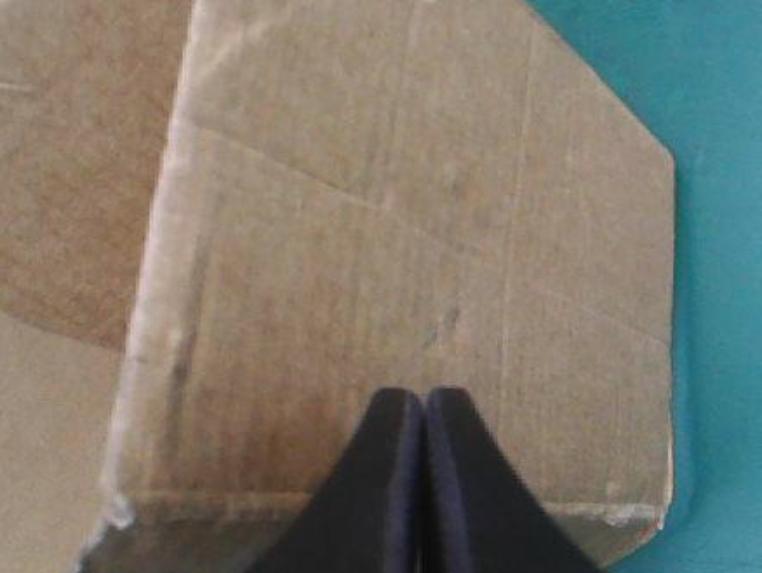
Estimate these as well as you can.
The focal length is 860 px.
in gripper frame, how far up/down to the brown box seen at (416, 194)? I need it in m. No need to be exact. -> 0.03 m up.
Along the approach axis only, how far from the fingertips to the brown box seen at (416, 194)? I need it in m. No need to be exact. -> 0.03 m forward.
